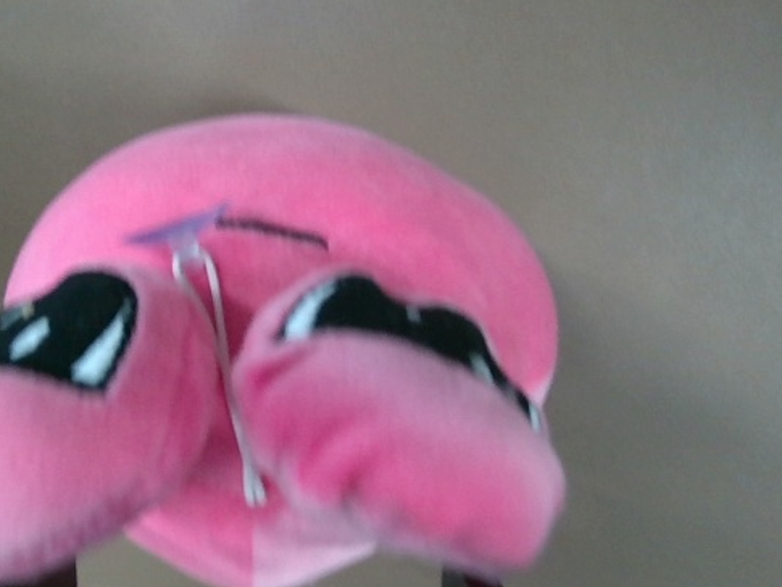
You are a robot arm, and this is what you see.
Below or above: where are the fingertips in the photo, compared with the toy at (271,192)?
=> below
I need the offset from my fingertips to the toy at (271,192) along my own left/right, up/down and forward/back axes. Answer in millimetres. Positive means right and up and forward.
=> [2, 92, -3]
